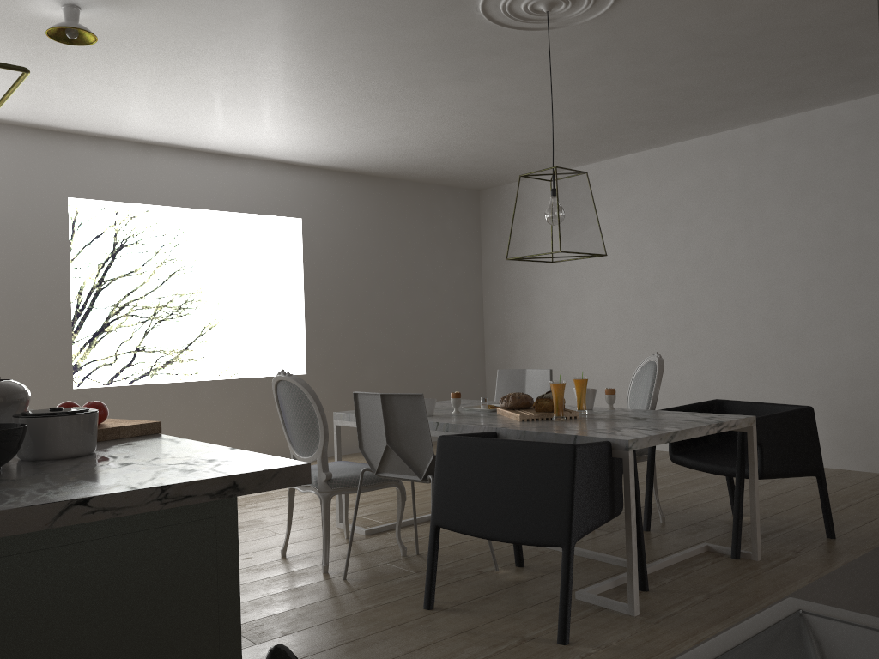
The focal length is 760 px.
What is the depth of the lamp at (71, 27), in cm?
319.0
